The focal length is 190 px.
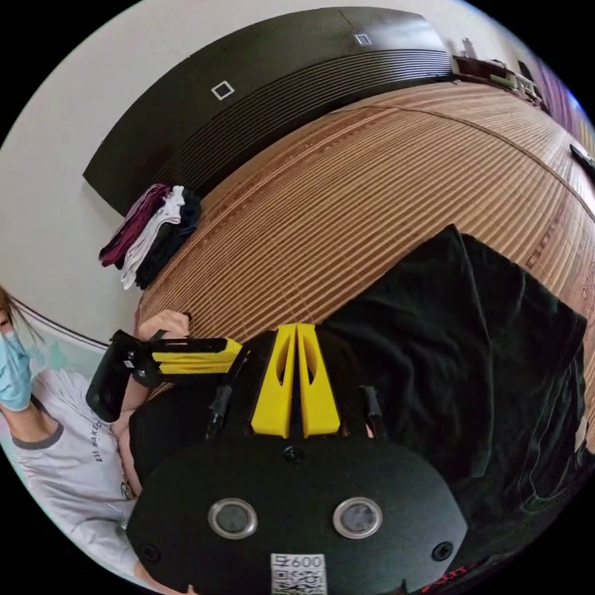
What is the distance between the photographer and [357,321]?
0.898ft

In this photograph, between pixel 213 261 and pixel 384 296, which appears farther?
pixel 213 261

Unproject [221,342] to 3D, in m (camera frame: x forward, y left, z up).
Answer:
(0.344, 0.146, -0.085)

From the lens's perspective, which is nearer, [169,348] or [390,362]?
[390,362]

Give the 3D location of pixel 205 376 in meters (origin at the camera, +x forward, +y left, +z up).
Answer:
(0.350, 0.193, -0.164)

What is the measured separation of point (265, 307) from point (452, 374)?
1.127 ft

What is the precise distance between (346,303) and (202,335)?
377mm

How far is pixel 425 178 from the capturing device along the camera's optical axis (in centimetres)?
32.6

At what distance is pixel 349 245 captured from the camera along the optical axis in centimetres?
35.3

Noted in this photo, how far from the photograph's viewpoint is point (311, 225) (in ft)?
1.410

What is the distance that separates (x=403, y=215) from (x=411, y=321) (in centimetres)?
21.3

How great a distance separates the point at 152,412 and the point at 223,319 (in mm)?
400

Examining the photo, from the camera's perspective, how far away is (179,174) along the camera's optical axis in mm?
1034

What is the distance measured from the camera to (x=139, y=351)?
308 millimetres

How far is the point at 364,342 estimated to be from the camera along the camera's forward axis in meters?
0.256

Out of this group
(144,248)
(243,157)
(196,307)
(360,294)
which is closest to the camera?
(360,294)

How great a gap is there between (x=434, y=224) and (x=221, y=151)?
137.9 centimetres

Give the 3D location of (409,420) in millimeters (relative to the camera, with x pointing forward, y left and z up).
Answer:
(185, -143, -153)

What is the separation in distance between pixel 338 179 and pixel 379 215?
18.7cm

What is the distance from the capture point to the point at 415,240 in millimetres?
291

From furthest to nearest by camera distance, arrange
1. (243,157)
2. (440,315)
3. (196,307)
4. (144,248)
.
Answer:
(243,157)
(144,248)
(196,307)
(440,315)

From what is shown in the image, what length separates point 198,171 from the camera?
1.073 meters

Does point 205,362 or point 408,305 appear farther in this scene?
point 205,362
